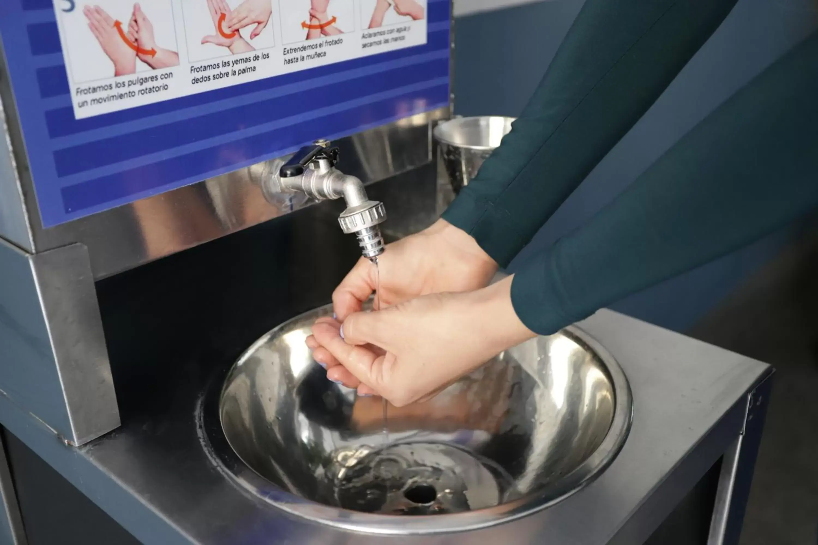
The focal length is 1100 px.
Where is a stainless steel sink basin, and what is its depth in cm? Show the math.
Pixel: (419, 444)
Endpoints: (206, 440), (628, 427)
Span in pixels = √((628 - 206)² + (440 - 427)²) = 422 px
Actual span ≈ 35.3 cm
Depth = focal length · actual span / span in pixels = 1100 · 35.3 / 422 = 92.0 cm
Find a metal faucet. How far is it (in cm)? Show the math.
Pixel: (328, 185)
Endpoints: (276, 159), (382, 236)
Span in pixels = √((382 - 276)² + (236 - 159)²) = 131 px
Actual span ≈ 10.2 cm
Depth = focal length · actual span / span in pixels = 1100 · 10.2 / 131 = 85.6 cm
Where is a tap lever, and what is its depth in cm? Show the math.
Pixel: (307, 159)
Endpoints: (278, 172), (337, 148)
Span in pixels = √((337 - 278)² + (172 - 148)²) = 64 px
Actual span ≈ 5.0 cm
Depth = focal length · actual span / span in pixels = 1100 · 5.0 / 64 = 85.9 cm
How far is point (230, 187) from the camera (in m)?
0.856
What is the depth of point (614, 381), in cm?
88.2
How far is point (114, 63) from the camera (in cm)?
75.5
